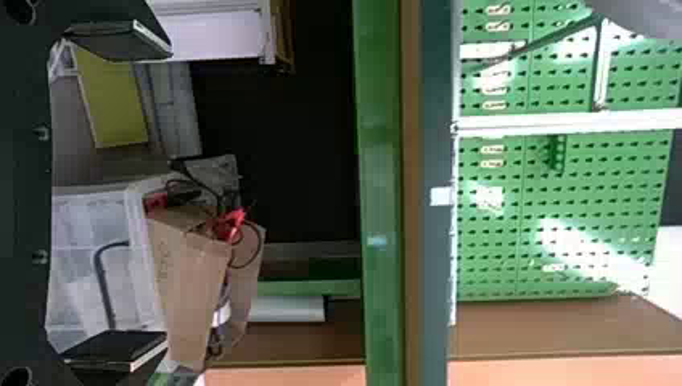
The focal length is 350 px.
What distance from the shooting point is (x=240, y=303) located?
2.974 ft

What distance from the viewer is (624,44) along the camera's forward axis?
1.125 metres

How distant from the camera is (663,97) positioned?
1154 mm

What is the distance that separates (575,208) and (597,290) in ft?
1.145

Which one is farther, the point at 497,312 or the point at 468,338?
the point at 497,312

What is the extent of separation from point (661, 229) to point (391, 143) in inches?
58.30

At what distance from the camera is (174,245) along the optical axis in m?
0.717

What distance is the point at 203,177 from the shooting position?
90.7 centimetres

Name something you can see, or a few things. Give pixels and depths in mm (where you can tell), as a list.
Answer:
- brown paper bag (188, 279): 724 mm
- clear plastic bin (98, 303)

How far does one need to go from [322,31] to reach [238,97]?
363 millimetres

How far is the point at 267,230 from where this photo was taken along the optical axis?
1.323 metres

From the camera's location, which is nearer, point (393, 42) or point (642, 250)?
point (393, 42)

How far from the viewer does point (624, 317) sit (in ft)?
3.964

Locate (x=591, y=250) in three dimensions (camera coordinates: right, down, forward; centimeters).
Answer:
(92.3, 20.0, 127.7)

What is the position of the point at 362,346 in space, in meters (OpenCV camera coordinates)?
(0.066, 0.495, 1.138)

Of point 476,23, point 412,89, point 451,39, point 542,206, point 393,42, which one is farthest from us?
point 542,206

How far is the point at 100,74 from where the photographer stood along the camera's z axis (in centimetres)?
94.3

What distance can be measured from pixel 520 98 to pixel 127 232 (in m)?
1.203
